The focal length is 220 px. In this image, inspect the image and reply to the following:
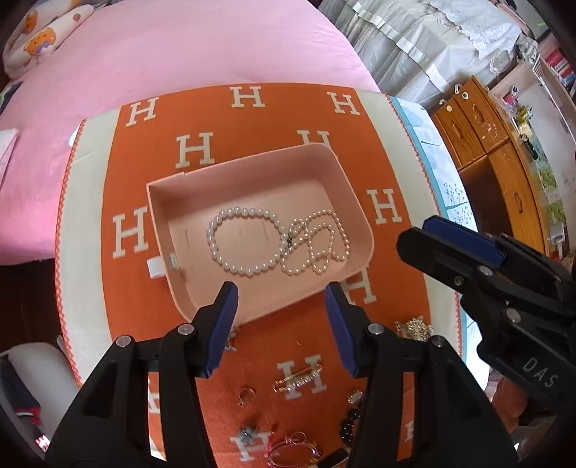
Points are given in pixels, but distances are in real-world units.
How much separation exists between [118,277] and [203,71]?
516 millimetres

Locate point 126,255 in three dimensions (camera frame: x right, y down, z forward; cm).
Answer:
(-15.8, 2.9, 18.3)

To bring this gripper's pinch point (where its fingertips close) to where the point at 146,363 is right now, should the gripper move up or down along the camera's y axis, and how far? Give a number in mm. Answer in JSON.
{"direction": "down", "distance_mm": 17}

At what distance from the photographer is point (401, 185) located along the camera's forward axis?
0.913ft

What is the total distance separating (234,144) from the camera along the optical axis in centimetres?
24.2

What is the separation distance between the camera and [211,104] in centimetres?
25.4

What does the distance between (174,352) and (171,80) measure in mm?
584

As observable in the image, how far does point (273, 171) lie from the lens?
8.47 inches

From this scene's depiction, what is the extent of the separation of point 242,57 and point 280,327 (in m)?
0.638

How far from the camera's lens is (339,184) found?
0.709 ft

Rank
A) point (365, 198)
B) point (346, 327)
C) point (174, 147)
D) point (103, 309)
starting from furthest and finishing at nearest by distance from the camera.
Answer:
1. point (365, 198)
2. point (174, 147)
3. point (103, 309)
4. point (346, 327)

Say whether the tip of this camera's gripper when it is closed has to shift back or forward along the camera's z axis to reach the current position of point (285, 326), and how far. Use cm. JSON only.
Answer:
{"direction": "forward", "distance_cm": 6.8}

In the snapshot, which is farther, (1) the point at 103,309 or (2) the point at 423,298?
(2) the point at 423,298

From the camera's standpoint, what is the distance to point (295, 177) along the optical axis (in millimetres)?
234

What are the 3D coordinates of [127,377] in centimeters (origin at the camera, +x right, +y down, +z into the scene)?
(-4.9, 4.8, 4.5)

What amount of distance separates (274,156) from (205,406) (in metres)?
0.257

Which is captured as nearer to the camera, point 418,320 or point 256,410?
point 256,410

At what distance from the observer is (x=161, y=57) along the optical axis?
431mm

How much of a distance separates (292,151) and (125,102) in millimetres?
479

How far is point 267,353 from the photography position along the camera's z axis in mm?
187

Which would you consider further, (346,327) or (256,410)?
(256,410)

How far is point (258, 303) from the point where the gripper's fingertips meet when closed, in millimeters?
80

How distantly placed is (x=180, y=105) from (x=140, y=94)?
29.2 centimetres

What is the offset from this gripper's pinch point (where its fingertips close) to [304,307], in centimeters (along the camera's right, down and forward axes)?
(2.1, 4.5, 7.6)

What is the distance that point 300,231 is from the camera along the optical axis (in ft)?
0.741

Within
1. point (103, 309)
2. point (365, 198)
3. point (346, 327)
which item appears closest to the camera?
point (346, 327)

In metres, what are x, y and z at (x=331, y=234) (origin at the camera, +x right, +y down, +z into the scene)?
(0.051, 0.008, 0.230)
